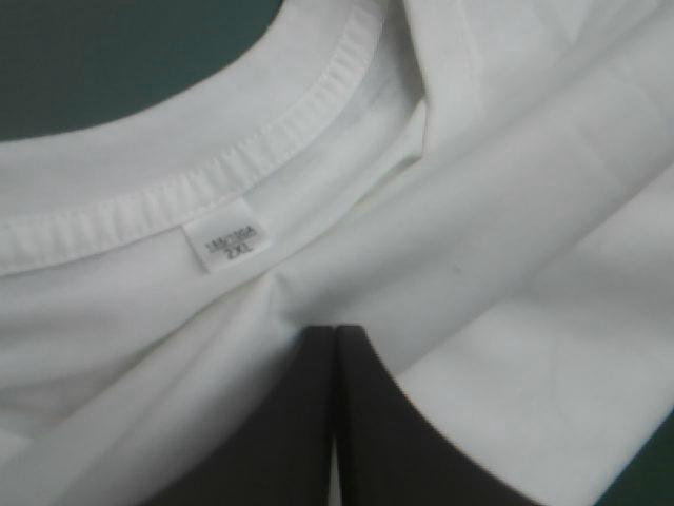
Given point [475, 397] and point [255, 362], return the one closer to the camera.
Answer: Point [255, 362]
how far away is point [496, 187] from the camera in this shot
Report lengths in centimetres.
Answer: 14.4cm
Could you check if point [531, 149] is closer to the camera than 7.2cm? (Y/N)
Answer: N
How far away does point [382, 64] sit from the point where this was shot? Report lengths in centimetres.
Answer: 13.7cm
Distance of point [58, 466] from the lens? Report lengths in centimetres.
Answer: 10.5cm
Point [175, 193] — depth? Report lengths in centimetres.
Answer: 11.2cm
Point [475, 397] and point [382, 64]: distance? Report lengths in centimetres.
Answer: 9.4cm
